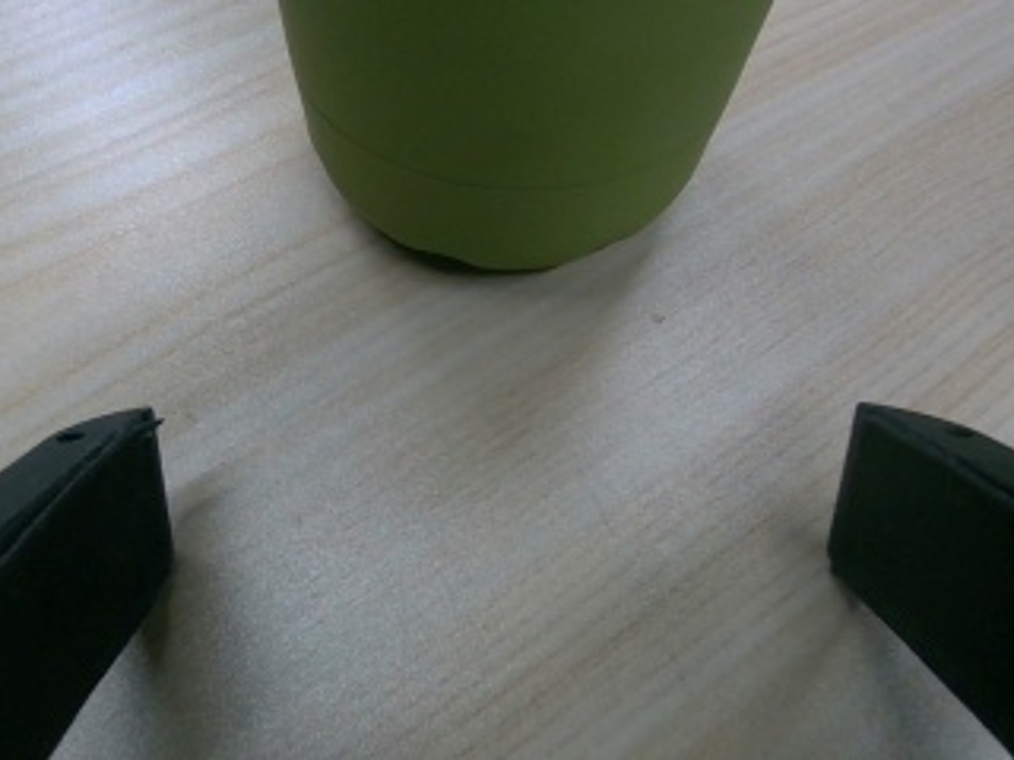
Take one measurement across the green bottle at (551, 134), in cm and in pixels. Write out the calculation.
True size ≈ 6.0 cm
Endpoints: (312, 134), (708, 134)
Size in the image = 708 − 312 = 396 px
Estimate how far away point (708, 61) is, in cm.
8.5
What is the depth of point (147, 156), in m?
0.131
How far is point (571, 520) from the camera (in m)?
0.100
